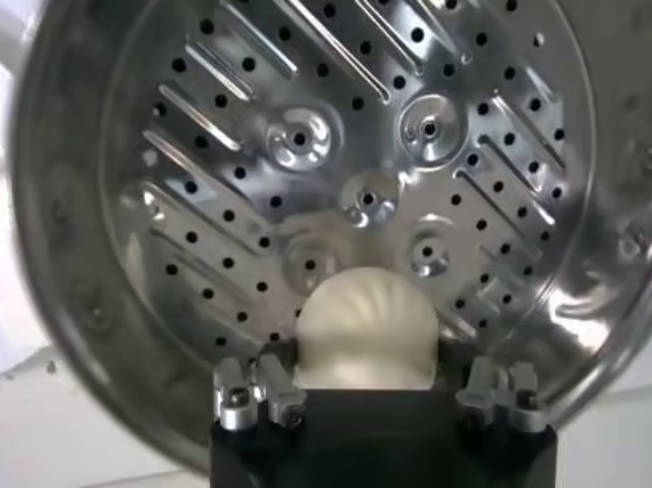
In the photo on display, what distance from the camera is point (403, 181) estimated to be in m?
0.245

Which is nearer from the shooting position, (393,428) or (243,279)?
(393,428)

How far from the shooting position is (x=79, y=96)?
0.606 feet

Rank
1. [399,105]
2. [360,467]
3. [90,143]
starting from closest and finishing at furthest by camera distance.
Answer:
[360,467], [90,143], [399,105]

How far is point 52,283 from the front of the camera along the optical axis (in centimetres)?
18.4

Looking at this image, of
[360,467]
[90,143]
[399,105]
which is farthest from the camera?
[399,105]

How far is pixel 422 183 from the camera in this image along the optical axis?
0.247 metres

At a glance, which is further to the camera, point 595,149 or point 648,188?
point 595,149

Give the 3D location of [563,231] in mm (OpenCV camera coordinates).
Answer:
(149, -8, 265)

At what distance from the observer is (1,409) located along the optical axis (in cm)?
43.1

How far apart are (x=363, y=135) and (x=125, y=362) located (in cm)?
16.5

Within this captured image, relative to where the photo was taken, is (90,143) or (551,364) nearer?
(90,143)

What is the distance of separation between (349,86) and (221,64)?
6.5cm

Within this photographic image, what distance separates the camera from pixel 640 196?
0.734ft

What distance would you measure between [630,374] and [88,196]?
1.979 feet

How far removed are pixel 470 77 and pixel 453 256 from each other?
103 millimetres

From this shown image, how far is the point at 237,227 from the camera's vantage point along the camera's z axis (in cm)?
24.4

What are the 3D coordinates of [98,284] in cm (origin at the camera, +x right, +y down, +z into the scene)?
(-10.8, 1.9, 21.2)

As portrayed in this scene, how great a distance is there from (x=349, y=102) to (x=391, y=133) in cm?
2.8

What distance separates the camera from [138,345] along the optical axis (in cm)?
22.5

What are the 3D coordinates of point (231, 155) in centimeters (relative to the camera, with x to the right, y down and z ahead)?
(-4.9, -4.6, 23.1)

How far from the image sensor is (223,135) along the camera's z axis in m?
0.227

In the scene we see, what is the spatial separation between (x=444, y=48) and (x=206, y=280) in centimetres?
18.0
